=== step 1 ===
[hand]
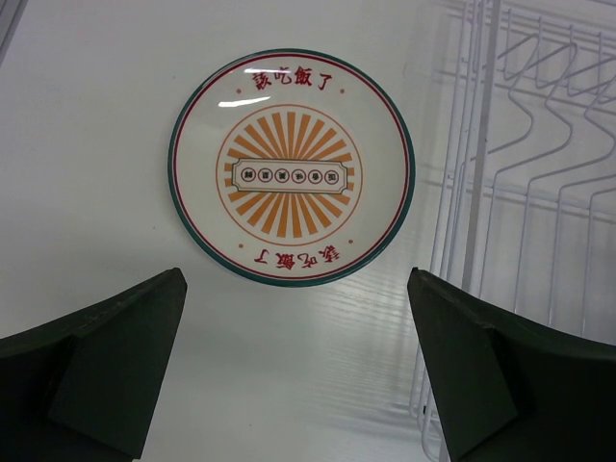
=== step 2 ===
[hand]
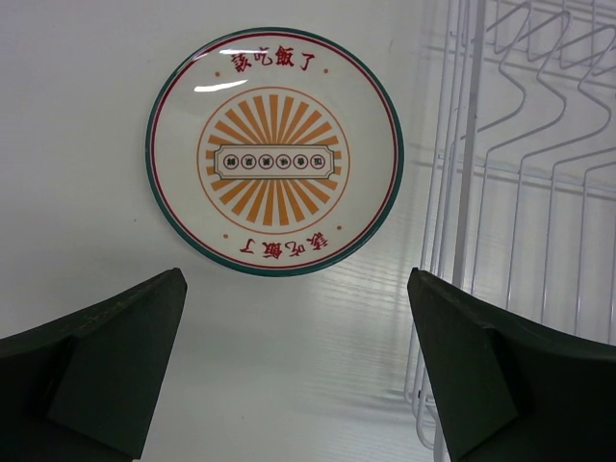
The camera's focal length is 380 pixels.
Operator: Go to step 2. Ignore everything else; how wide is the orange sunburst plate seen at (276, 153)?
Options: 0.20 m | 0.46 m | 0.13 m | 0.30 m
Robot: 0.20 m
